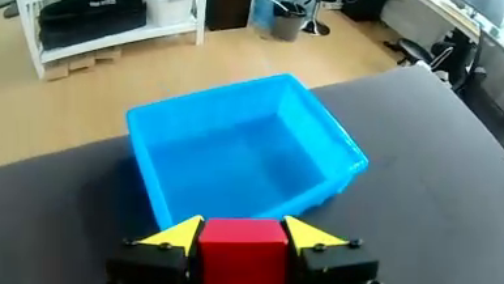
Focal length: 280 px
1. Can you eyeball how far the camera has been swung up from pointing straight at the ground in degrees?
41
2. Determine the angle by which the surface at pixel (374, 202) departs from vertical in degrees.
90
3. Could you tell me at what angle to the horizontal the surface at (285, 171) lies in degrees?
1
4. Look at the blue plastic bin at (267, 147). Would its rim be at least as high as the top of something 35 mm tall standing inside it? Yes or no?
Yes
